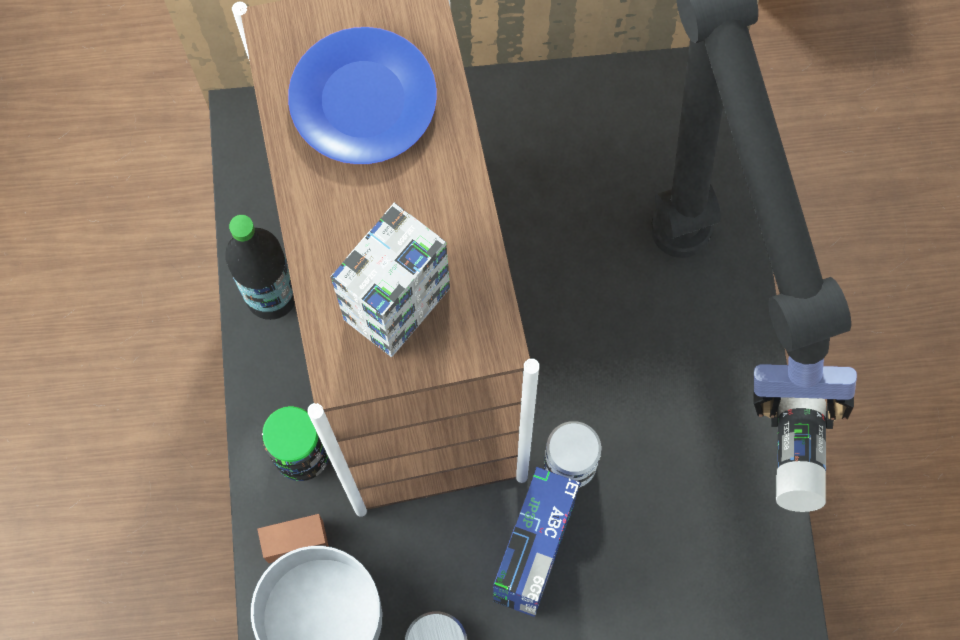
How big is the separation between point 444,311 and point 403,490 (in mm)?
620

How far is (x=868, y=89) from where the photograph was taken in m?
3.282

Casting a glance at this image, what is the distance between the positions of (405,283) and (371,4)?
1.338ft

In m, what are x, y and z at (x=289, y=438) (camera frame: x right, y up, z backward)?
(-0.253, -0.157, -2.225)

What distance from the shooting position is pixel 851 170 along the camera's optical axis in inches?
127.40

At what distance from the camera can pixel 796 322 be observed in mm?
1886

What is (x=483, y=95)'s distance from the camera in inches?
98.92

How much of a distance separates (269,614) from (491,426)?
0.479 meters

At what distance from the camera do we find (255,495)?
234.8 centimetres

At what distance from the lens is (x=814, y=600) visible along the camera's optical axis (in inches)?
90.60

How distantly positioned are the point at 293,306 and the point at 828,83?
1362mm

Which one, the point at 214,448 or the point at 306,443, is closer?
the point at 306,443

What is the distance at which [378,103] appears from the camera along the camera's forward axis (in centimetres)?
183.1

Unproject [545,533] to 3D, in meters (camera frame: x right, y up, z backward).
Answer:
(0.084, -0.273, -2.141)

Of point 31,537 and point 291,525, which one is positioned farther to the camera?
point 31,537

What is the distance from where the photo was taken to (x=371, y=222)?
179.8 cm

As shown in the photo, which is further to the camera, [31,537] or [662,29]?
[31,537]
